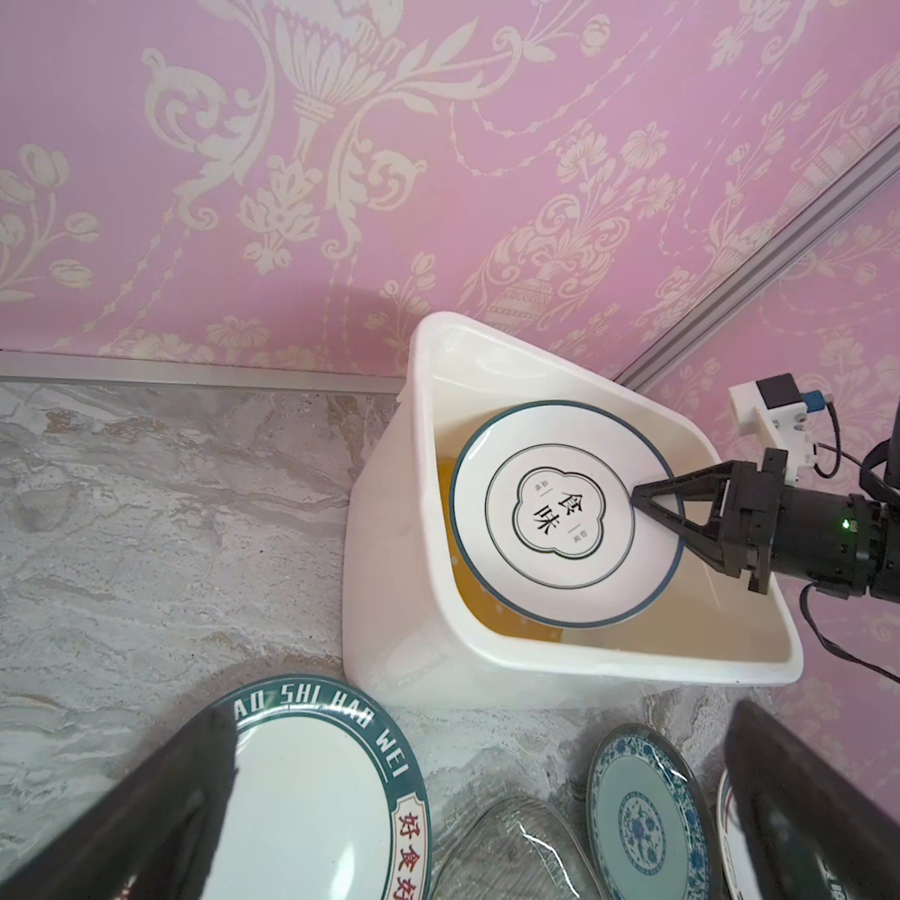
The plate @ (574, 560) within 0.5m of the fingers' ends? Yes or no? yes
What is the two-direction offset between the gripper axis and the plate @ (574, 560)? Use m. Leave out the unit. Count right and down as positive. (+0.070, +0.157)
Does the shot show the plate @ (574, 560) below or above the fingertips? above
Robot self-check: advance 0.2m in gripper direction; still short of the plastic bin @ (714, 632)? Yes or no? yes
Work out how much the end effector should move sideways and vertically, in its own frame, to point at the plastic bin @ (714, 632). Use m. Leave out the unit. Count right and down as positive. (+0.202, +0.248)
